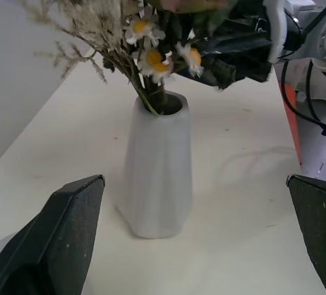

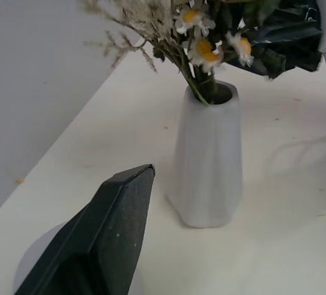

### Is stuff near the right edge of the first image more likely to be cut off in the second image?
yes

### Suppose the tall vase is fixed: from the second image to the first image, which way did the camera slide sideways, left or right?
right

